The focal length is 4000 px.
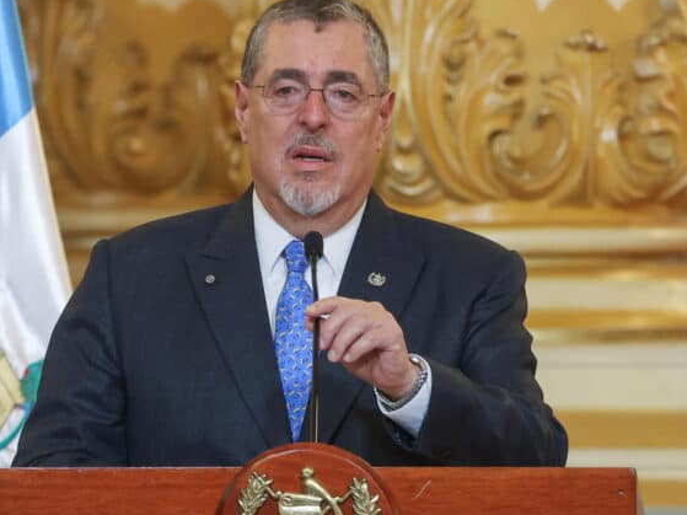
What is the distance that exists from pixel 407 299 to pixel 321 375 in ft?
0.81

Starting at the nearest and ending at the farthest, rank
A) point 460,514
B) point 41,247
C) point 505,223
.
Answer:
1. point 460,514
2. point 41,247
3. point 505,223

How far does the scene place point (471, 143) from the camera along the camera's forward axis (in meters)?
10.3

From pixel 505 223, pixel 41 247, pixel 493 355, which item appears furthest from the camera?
pixel 505 223

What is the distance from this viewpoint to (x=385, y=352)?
5301mm

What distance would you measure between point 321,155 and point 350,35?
194mm

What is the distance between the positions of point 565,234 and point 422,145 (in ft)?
1.47

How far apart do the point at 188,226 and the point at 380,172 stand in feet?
12.4

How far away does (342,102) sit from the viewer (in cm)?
623

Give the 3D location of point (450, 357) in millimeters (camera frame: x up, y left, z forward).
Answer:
(-155, -167, 6239)

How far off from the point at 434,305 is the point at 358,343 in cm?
116

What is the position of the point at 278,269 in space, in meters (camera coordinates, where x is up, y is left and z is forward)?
(-0.02, 0.10, 6.42)

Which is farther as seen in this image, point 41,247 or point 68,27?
point 68,27

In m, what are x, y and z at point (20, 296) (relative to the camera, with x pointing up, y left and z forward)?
(-0.08, 0.70, 8.63)

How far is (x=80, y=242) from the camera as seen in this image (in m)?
11.6

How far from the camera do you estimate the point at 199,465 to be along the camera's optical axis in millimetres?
6114

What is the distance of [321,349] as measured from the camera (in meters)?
5.64

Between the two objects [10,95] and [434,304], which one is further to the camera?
[10,95]

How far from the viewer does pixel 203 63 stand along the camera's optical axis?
1188cm

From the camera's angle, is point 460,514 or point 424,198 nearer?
point 460,514

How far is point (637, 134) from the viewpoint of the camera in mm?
10602

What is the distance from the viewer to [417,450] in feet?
18.6

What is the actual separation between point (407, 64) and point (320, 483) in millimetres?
5387
